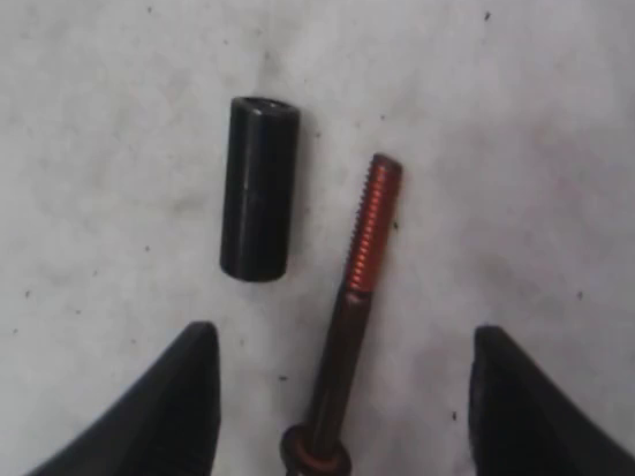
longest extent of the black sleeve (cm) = 4.3
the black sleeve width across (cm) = 1.5
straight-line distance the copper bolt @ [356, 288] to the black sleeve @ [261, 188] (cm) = 3.6
